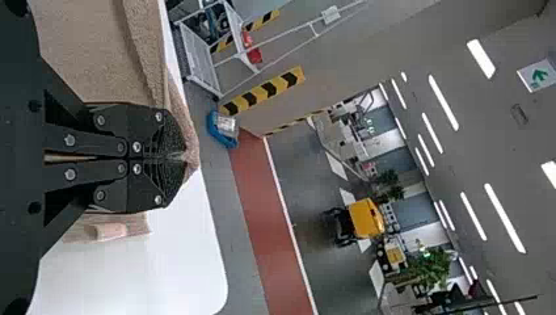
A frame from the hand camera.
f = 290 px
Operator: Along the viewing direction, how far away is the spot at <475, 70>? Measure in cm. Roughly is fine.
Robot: 388 cm
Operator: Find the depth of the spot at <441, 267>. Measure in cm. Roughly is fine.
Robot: 755 cm
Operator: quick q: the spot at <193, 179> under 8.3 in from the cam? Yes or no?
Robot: no
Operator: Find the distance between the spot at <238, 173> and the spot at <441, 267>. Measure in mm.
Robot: 7462 mm
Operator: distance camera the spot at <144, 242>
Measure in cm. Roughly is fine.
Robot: 33 cm
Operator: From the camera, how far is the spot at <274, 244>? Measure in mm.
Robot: 2528 mm
